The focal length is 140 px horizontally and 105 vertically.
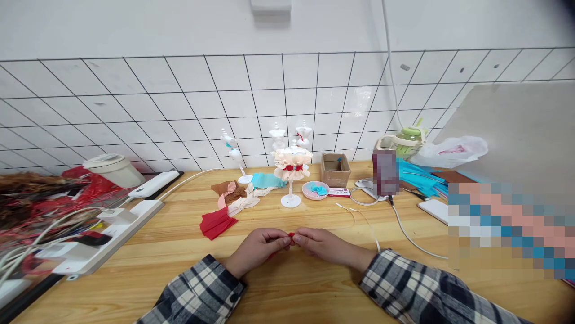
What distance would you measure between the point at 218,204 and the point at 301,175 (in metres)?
0.29

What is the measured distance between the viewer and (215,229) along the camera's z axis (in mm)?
353

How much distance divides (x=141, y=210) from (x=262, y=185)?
1.146ft

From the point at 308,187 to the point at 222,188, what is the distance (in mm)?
297

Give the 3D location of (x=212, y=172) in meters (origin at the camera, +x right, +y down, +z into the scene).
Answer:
(-0.352, 0.051, 0.619)

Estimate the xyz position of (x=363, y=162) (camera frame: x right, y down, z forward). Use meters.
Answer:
(0.338, -0.009, 0.673)

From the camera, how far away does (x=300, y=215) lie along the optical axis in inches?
15.63

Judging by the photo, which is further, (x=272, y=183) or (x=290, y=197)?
(x=272, y=183)

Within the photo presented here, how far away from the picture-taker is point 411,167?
53.2 centimetres

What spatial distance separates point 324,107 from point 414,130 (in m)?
0.33

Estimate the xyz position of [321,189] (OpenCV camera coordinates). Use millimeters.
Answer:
(98, 114, 474)

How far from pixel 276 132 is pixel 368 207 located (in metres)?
0.42

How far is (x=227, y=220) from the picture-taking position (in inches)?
14.57

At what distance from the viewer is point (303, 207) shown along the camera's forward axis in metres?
0.42

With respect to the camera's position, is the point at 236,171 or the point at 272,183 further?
the point at 236,171

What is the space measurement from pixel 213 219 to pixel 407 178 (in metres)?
0.64

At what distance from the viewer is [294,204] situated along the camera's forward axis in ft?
1.43

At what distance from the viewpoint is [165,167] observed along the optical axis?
0.61 meters

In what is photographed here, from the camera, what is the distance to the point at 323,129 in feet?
2.15

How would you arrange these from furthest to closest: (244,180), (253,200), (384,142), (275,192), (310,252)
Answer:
(384,142) > (244,180) > (275,192) > (253,200) > (310,252)

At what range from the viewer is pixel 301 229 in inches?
11.90

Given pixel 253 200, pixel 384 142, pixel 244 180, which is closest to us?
pixel 253 200

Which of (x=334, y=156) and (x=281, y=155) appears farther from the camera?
(x=334, y=156)
